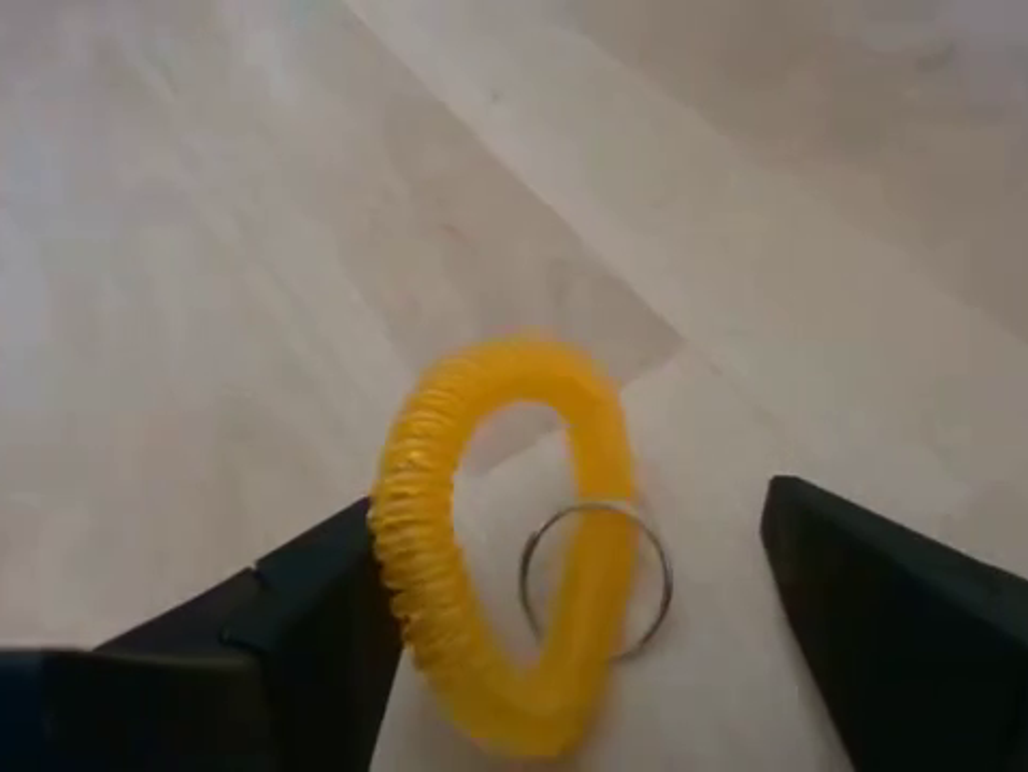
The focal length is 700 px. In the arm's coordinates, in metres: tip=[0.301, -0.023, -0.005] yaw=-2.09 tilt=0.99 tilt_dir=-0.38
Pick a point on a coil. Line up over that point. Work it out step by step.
Coil: at (398, 562)
Where the gripper would land: (595, 521)
Gap right in the image ≈ -0.022 m
Gap up in the image ≈ -0.016 m
Image right, in the arm's axes = (cos(yaw), sin(yaw)) = (cos(-2.09), sin(-2.09)) = (-0.496, -0.868)
Image up, in the arm's axes = (-sin(yaw), cos(yaw)) = (0.868, -0.496)
Move = gap right · image right + gap up · image up = -0.022 · (-0.496, -0.868) + (-0.016) · (0.868, -0.496) = (-0.003, 0.027) m
New position = tip + move = (0.301, -0.023) + (-0.003, 0.027) = (0.298, 0.004) m
Distance to move = √((-0.003)² + 0.027²) = 0.027 m
Lined up already (within 0.02 m)? 0.027 ≥ 0.02, so no
